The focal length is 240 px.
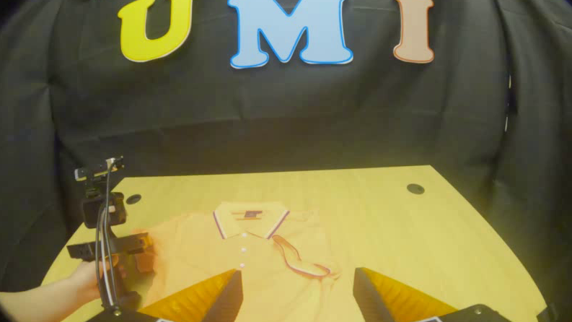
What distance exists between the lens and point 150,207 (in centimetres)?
53.5

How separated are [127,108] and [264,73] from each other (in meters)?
0.48

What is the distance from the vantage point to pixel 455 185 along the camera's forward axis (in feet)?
2.15

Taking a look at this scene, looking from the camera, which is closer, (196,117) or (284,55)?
(284,55)

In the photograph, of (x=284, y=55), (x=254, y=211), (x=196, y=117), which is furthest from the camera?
(x=196, y=117)

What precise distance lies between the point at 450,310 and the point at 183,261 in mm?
437

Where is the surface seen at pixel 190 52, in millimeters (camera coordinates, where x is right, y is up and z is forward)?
(-282, 367, 568)

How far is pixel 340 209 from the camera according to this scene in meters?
0.51

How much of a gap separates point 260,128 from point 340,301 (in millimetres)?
543

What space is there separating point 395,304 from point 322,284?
10.90 inches

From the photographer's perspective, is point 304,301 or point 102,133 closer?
point 304,301

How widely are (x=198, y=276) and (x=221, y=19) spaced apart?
722mm

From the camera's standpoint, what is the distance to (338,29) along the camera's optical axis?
532 mm

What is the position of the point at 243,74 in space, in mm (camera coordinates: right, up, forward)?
(-121, 277, 602)

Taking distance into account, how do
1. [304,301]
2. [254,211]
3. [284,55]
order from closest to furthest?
1. [304,301]
2. [254,211]
3. [284,55]

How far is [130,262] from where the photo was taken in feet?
1.17

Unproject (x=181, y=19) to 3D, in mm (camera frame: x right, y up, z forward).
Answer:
(-313, 478, 504)

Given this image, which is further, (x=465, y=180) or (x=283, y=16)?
(x=465, y=180)

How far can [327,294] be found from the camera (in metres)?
0.31

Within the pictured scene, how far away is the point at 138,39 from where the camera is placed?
1.718 ft

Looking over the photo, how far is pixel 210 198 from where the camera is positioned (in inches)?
22.61

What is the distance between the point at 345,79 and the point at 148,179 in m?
0.71

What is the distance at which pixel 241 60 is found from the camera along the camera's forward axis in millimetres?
584
